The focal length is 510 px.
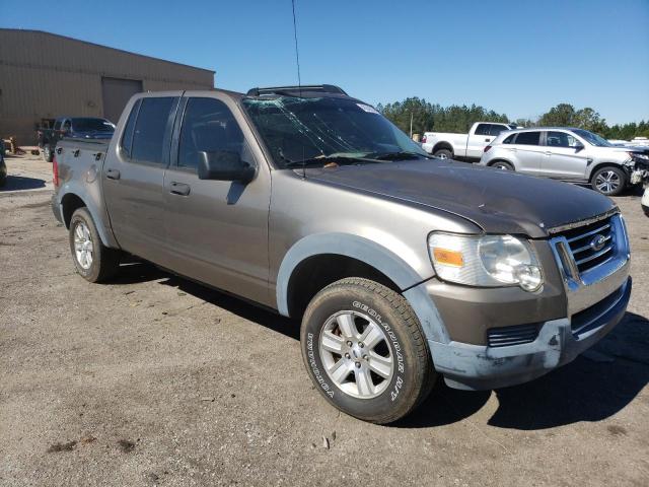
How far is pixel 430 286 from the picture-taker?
2.41 metres

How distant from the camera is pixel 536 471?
2457 millimetres

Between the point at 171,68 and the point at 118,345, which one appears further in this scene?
the point at 171,68

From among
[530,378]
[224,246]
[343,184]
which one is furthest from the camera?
[224,246]

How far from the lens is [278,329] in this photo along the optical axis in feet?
13.7

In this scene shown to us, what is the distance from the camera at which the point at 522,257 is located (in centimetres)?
237

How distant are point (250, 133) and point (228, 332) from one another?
1622 mm

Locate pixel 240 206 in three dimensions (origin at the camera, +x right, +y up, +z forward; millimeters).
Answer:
(-541, 239, 3316)

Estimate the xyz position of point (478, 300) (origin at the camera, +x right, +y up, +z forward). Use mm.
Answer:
(691, -258, 2307)

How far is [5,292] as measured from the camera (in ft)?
16.3

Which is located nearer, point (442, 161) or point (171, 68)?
point (442, 161)

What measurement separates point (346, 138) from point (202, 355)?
1.87 metres

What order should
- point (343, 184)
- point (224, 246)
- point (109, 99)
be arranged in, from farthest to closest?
point (109, 99)
point (224, 246)
point (343, 184)

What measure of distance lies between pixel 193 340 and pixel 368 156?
1.91 meters

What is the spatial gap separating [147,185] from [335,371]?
222 centimetres

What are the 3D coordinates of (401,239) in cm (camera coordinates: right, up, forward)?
(38, 2, 252)

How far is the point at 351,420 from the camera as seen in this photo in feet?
9.46

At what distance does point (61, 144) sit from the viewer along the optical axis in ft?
18.1

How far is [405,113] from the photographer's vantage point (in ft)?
204

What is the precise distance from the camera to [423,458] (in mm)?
2562

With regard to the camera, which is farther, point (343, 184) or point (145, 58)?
point (145, 58)

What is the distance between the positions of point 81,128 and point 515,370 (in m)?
21.6

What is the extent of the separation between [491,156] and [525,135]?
1.03 meters
